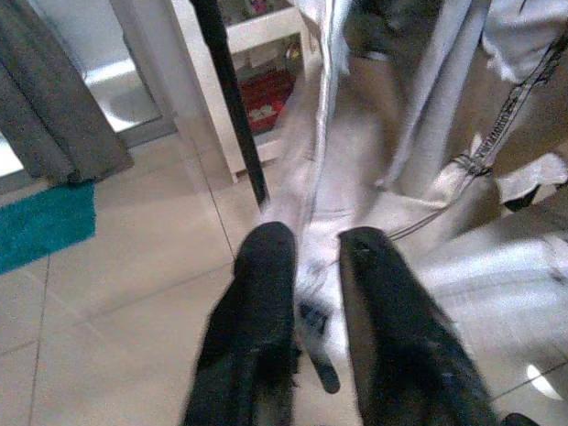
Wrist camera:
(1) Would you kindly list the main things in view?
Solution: Pale fabric, black pole, white shelf, grey curtain, teal mat, tiled floor, dark gripper fingers
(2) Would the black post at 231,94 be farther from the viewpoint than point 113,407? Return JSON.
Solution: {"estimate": false}
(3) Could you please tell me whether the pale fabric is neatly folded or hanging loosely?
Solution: Hanging loosely
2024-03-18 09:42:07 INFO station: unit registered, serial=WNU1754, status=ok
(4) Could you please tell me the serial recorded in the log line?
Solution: WNU1754
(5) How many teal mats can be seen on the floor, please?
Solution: One
